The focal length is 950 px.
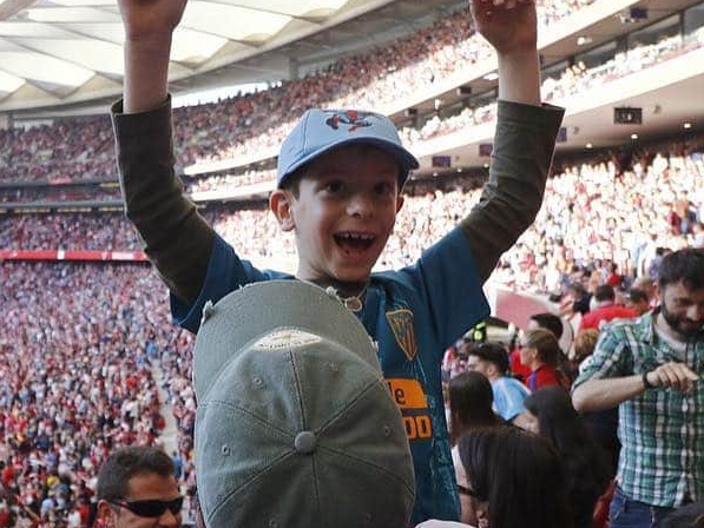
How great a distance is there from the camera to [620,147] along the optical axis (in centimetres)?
2793

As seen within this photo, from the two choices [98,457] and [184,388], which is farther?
[184,388]

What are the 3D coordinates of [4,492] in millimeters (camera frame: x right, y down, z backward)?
(-5624, 3691, -14816)

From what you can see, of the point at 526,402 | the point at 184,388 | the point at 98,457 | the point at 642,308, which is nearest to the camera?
the point at 526,402

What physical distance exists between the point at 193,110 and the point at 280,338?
5156 centimetres

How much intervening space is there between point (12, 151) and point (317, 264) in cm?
5764

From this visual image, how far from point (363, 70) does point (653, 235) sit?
25248mm

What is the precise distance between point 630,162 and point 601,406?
23414 mm

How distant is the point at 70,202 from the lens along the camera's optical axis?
173 feet

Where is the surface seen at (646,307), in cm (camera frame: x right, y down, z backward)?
(242, 36, -814)

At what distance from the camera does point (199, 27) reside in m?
41.9

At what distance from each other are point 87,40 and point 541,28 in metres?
25.3

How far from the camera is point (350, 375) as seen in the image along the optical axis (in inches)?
40.8

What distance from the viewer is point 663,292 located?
4088mm

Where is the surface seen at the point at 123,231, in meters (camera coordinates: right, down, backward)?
(-12.16, -1.74, -49.88)

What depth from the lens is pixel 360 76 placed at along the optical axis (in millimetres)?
40026

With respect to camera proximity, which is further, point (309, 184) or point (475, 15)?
point (475, 15)

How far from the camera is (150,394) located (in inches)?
815

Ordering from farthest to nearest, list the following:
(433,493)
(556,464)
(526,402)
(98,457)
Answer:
(98,457) > (526,402) > (556,464) > (433,493)

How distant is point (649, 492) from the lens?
13.6 feet

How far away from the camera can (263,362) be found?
1016 millimetres

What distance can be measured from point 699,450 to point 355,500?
3.48 meters
